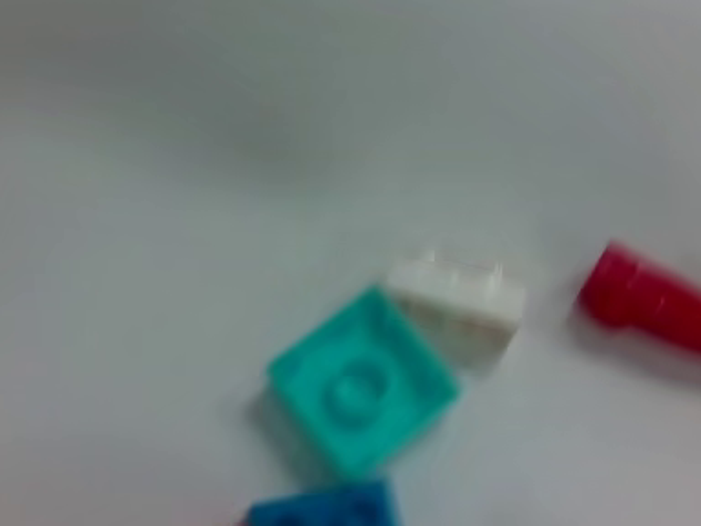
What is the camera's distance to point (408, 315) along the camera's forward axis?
10.12 inches

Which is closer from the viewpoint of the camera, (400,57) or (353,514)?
(353,514)

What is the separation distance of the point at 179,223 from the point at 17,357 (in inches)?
1.97

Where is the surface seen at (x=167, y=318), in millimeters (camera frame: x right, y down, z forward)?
(-43, 13, 261)

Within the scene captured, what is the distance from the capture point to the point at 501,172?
0.279 metres

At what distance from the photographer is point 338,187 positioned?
0.275 metres

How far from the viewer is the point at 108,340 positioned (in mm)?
258

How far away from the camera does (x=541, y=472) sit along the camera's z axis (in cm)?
25.4

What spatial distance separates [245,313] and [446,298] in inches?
1.85

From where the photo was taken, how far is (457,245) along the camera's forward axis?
0.892 ft

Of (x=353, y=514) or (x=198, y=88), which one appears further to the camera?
(x=198, y=88)

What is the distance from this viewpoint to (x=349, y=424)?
0.804 ft

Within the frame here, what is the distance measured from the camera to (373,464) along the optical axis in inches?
9.54

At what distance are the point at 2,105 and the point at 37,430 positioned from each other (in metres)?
0.086

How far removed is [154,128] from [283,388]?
0.255 feet

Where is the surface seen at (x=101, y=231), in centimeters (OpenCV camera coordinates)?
(-6.1, -0.8, 26.8)

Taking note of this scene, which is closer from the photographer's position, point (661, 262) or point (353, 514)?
point (353, 514)

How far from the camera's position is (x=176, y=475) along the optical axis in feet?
0.812

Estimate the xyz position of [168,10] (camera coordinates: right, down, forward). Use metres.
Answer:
(-0.048, -0.067, 0.291)

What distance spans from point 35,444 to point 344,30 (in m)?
0.131

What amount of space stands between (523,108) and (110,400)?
12.6 cm
